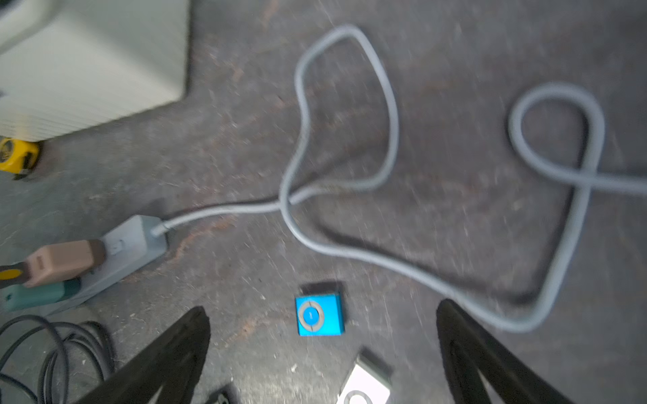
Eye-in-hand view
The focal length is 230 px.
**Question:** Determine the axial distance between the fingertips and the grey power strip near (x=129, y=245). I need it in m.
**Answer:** 0.129 m.

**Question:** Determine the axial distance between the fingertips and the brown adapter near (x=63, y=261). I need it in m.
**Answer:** 0.102 m.

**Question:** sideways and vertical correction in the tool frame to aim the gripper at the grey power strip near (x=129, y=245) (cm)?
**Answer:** It's 20.3 cm left and 6.4 cm down.

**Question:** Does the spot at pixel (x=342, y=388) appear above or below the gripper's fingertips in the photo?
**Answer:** In the photo, the spot at pixel (x=342, y=388) is below the gripper's fingertips.

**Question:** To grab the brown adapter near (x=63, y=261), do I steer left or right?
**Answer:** It's left for the brown adapter near (x=63, y=261).

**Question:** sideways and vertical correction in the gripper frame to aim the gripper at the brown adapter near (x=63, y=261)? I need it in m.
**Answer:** Move the gripper 0.245 m left and 0.061 m down.

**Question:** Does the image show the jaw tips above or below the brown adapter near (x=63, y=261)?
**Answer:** In the image, the jaw tips are below the brown adapter near (x=63, y=261).

